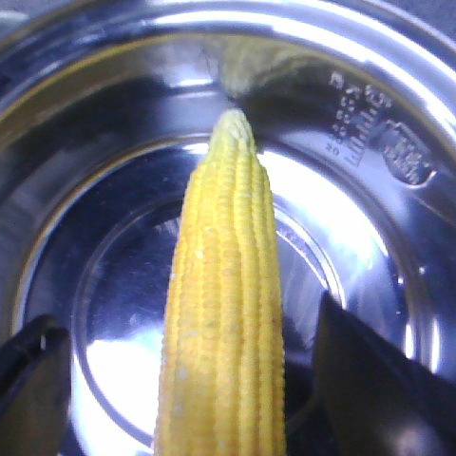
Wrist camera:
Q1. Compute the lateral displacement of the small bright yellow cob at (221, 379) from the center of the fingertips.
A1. right: 0.9 cm

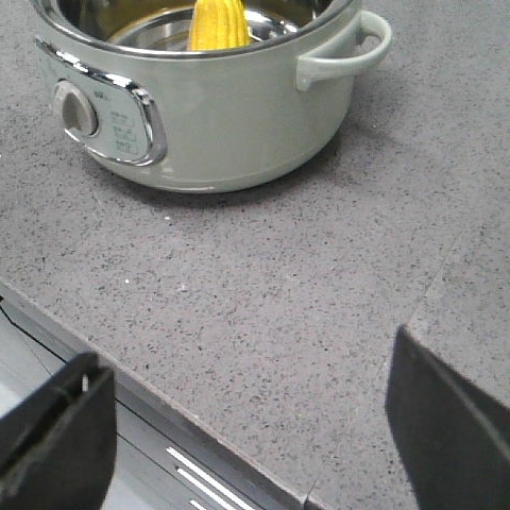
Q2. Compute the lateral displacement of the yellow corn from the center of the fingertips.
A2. left: 2.0 cm

